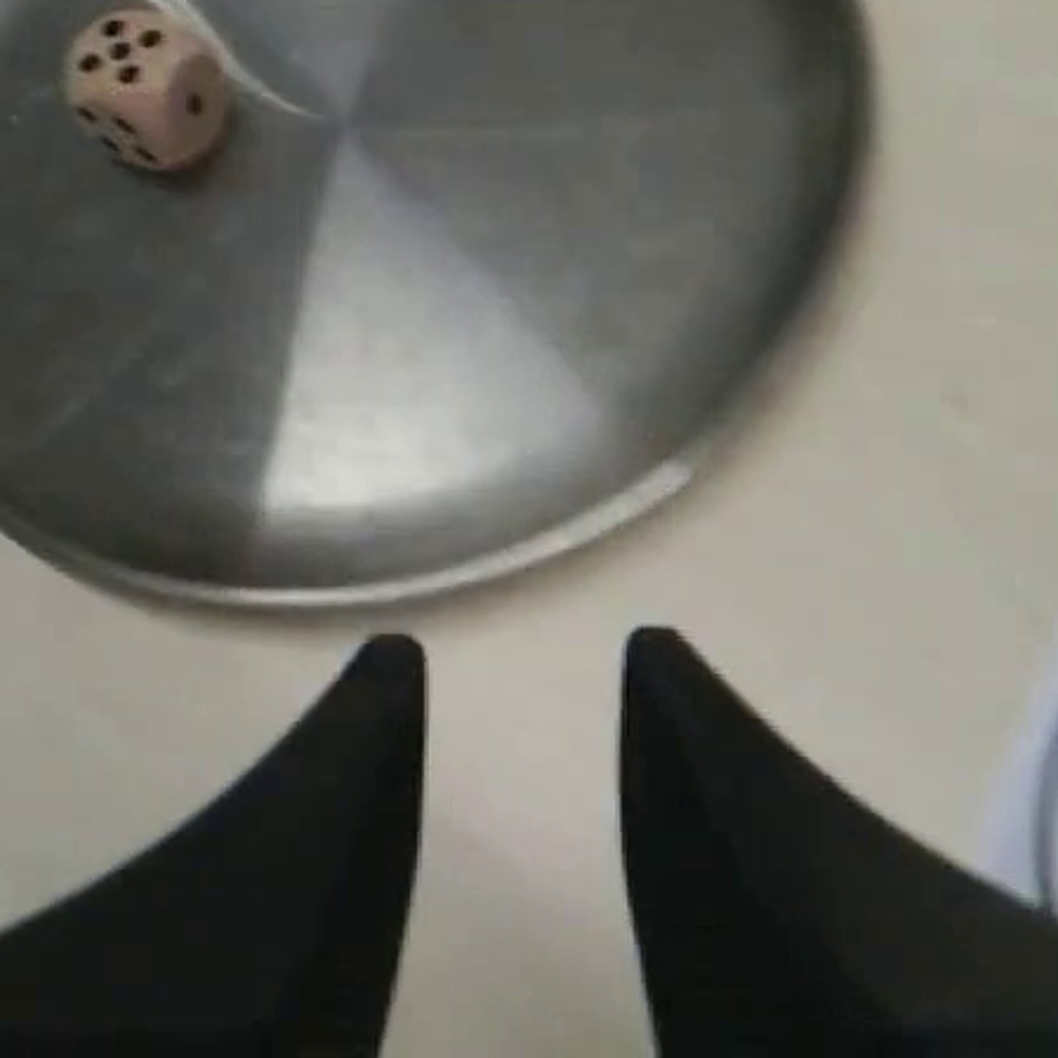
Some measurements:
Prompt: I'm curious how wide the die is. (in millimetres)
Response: 43

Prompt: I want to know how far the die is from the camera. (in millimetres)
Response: 286

